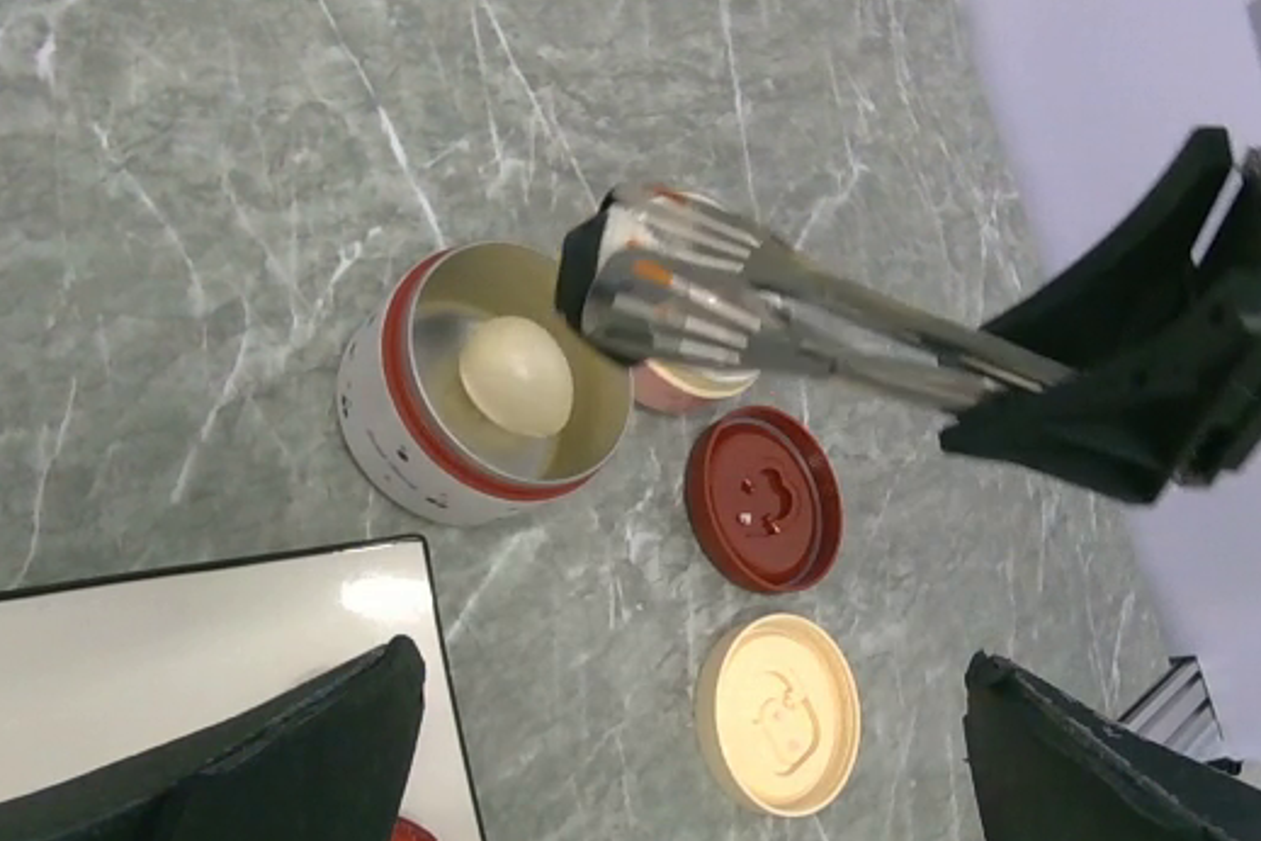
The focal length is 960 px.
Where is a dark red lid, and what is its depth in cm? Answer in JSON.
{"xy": [761, 489], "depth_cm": 59.0}
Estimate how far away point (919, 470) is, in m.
0.716
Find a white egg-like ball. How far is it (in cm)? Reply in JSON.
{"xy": [513, 368], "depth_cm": 43.2}
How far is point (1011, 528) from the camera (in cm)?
78.6
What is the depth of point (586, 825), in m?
0.474
